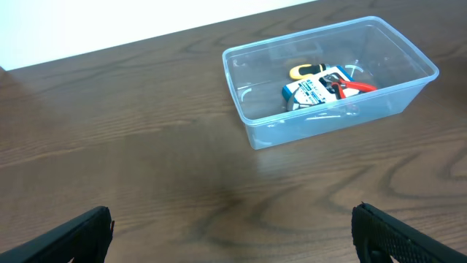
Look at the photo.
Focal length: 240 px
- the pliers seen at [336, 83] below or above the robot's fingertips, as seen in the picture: above
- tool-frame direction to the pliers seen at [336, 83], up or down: down
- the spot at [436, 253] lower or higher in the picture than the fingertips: lower
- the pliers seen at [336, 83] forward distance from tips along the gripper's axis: 37cm
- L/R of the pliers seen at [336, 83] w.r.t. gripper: right
